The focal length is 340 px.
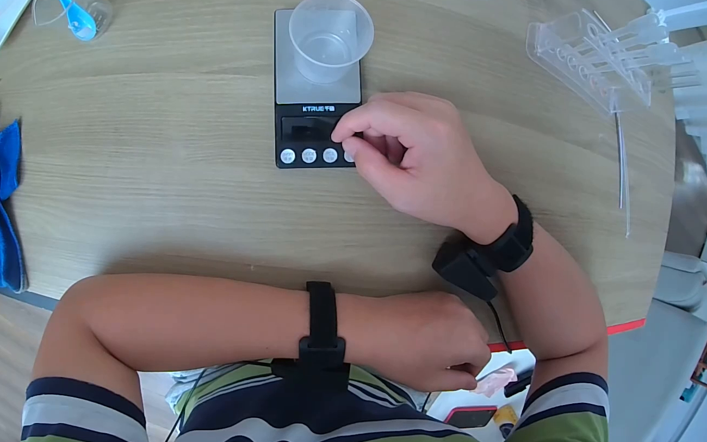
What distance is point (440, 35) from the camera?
0.913 ft

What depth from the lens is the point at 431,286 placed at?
0.320 metres

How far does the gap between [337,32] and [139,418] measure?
0.340 meters

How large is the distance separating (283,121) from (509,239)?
0.680 ft

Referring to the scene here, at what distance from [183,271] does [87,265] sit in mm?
106

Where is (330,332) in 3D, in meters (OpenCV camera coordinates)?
(-0.016, 0.084, 0.241)

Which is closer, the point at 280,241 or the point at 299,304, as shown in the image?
the point at 299,304

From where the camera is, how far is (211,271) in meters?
0.278

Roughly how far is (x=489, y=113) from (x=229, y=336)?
30.2cm

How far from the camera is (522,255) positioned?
25.9 cm

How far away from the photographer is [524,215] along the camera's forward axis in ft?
0.872

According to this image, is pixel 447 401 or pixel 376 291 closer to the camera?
pixel 376 291

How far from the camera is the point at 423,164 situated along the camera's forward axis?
0.229 metres

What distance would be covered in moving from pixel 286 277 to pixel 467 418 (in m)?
0.750

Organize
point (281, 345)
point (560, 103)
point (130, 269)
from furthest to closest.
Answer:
point (560, 103) > point (130, 269) > point (281, 345)

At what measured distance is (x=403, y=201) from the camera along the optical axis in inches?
9.62

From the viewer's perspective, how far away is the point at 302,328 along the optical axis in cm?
23.7

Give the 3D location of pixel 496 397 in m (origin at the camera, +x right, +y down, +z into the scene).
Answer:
(0.389, 0.455, 0.733)

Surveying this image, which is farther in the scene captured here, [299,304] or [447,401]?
[447,401]

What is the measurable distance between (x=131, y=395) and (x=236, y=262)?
15.0 cm

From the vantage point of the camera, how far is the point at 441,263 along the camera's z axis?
0.291 m

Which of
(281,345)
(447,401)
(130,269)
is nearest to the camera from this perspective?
(281,345)

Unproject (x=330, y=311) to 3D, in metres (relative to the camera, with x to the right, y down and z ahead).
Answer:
(-0.017, 0.070, 0.252)
